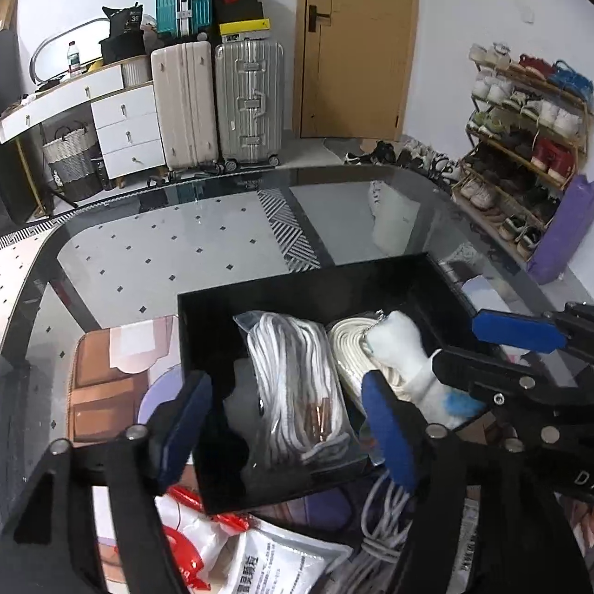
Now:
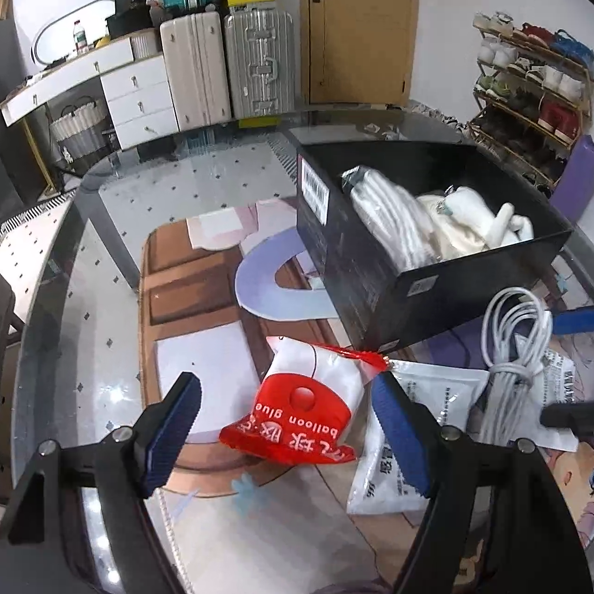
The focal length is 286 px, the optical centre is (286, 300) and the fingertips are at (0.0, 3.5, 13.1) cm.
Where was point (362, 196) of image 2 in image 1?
[254, 347]
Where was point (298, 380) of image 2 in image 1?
[166, 529]
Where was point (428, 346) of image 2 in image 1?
[308, 502]
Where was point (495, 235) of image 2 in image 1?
[418, 386]
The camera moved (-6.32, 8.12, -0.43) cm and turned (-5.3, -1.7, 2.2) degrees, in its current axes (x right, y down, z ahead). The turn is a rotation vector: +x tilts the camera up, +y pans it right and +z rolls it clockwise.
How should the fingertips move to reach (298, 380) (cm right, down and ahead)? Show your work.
Same point in image 1: (166, 529)
Lens distortion: too large to triangulate
Estimated depth ≈ 12.5 cm
Right of the camera = (x - centre x) × depth / focal length = (298 - 286) × 12.5 / 286 = 0.5 cm
Down from the camera = (y - centre y) × depth / focal length = (380 - 300) × 12.5 / 286 = 3.5 cm
From the fingertips = (right, down, depth) - fingertips = (0.5, 3.5, 12.5) - (0.0, 3.5, 13.1) = (0.5, 0.0, -0.6) cm
Between the fingers? yes
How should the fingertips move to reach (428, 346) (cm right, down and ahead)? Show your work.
Same point in image 1: (308, 502)
Lens distortion: too large to triangulate
Estimated depth ≈ 15.6 cm
Right of the camera ≈ 8.6 cm
Down from the camera ≈ 2.8 cm
From the fingertips = (right, down, depth) - fingertips = (8.6, 2.8, 15.6) - (0.0, 3.5, 13.1) = (8.6, -0.7, 2.5) cm
Between the fingers? no
